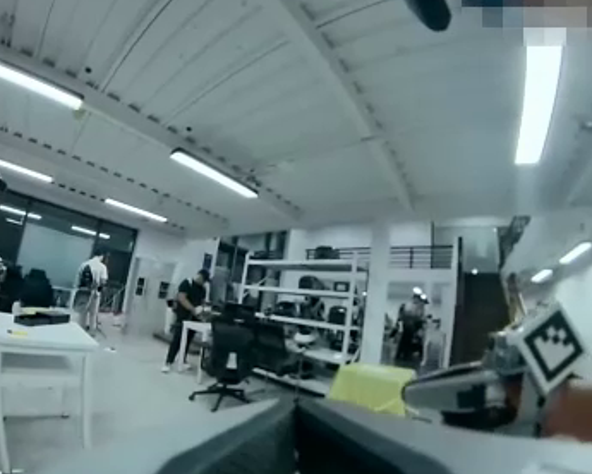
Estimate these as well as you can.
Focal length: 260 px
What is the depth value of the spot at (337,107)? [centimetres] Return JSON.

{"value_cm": 237.4}

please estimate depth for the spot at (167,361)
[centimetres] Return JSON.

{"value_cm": 341.5}

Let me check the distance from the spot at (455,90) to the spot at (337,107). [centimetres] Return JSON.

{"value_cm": 105.2}

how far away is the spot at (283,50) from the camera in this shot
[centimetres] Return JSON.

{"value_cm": 183.1}

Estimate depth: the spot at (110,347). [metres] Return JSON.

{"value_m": 3.666}

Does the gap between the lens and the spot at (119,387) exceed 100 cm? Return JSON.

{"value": true}

